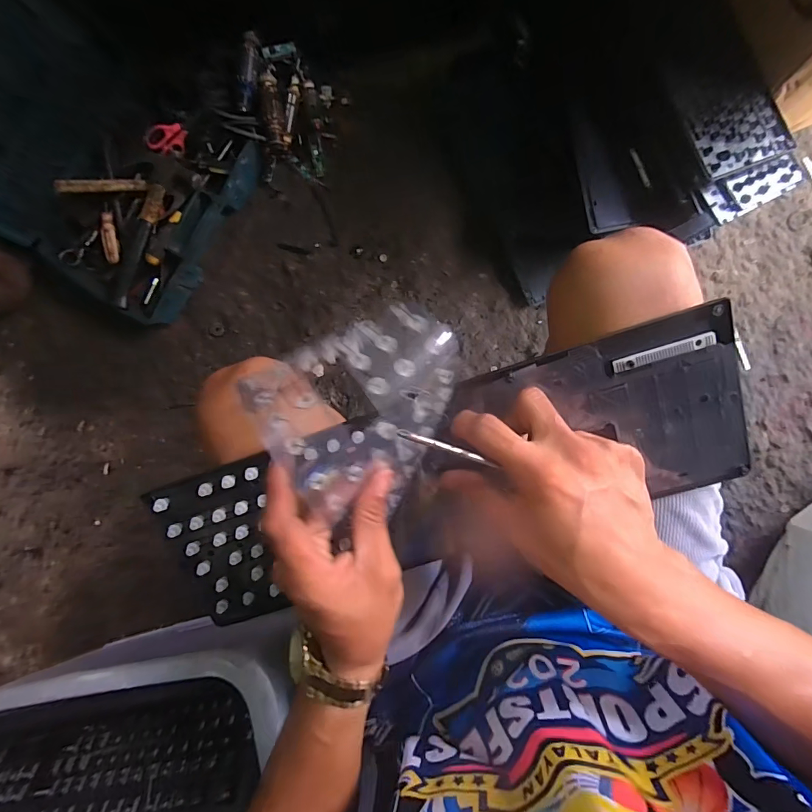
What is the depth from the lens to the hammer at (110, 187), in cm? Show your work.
Edge pixels: (55, 180), (164, 217)
Actual size across the line of sight ≈ 20.8 cm
Size in pixels = √((164 - 55)² + (217 - 180)²) = 115 px
Focal length ≈ 410 px
Depth = focal length × actual size / size in pixels = 410 × 20.8 / 115 = 74.2 cm
